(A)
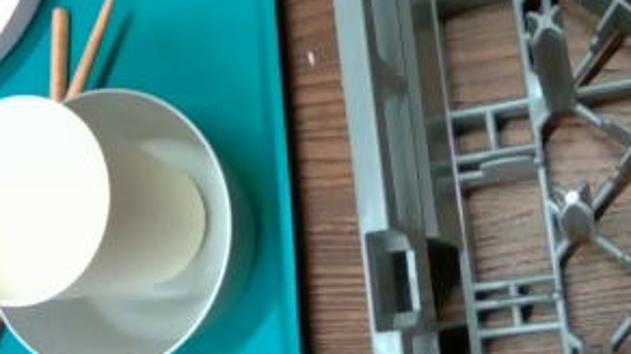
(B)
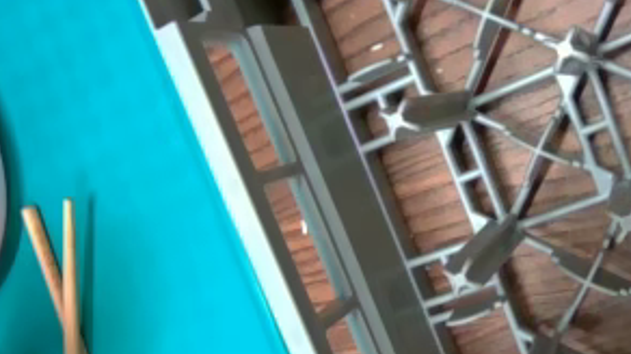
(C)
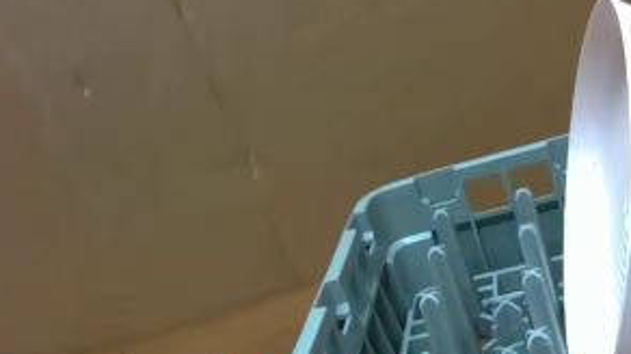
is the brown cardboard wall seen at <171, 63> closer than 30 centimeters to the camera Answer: No.
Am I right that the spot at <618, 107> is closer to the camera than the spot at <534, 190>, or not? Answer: Yes.
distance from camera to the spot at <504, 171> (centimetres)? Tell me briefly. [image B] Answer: The depth of the spot at <504, 171> is 28.3 centimeters.
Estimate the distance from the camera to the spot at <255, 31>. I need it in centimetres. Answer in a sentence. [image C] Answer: The spot at <255, 31> has a depth from the camera of 58.9 centimeters.
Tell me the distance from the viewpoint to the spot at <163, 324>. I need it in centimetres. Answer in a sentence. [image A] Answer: Looking through the camera, the spot at <163, 324> is about 33.3 centimeters away.
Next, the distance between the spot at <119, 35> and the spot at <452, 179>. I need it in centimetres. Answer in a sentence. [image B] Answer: The spot at <119, 35> and the spot at <452, 179> sit about 17.6 centimeters from each other.
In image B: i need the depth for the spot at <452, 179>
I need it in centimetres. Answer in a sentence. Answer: The range from the camera to the spot at <452, 179> is 29.8 centimeters.
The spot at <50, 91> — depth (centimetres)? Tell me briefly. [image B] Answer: The depth at the spot at <50, 91> is 38.3 centimeters.
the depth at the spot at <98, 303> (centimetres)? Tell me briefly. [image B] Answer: The depth at the spot at <98, 303> is 39.0 centimeters.
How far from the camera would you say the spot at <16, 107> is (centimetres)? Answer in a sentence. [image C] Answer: The distance between the lens and the spot at <16, 107> is 63.1 centimeters.
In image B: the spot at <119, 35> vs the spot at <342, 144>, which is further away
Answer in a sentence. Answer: In terms of distance to the camera, between the spot at <119, 35> and the spot at <342, 144> the larger belongs to the spot at <119, 35>.
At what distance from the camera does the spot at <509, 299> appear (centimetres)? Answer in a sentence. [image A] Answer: The distance between the lens and the spot at <509, 299> is 27.0 centimeters.
